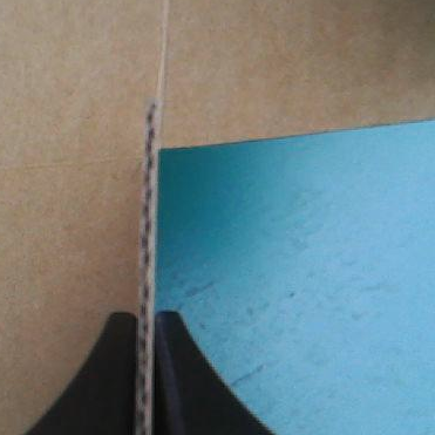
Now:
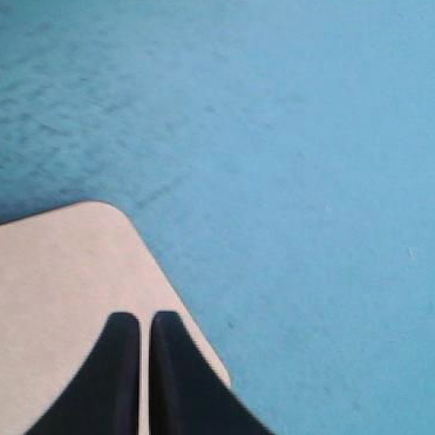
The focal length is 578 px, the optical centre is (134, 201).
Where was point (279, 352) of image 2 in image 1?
out of view
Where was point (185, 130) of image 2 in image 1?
[262, 311]
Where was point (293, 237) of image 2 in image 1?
[390, 433]
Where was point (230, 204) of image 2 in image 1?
[313, 390]
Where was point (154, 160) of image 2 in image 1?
[229, 338]
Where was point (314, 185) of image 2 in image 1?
[412, 375]
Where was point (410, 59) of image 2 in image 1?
out of view
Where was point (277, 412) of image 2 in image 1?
out of view
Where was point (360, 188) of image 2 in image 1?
out of view
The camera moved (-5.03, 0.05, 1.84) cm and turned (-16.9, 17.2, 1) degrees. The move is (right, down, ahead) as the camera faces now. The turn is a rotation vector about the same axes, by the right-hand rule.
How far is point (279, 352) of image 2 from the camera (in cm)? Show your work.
Match in image 1: out of view, so can't triangulate
Depth: about 29.8 cm
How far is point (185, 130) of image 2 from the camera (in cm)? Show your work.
Match in image 1: (262, 311)
Lens distortion: small
Without the rotation = (262, 311) rotated by (16.9, -17.2, -1) degrees = (85, 137)
Parallax in x = 85 - 185 = -100 px
Pixels from centre = 85 - 134 = -49 px
Depth = (focal length * move right - pixels from centre * move ahead) / parallax = (578 * (-5.03) - (-49) * 1.84) / (-100) = (-2907.34 - (-90.16)) / (-100) = -2817.18 / (-100) = 28.2 cm
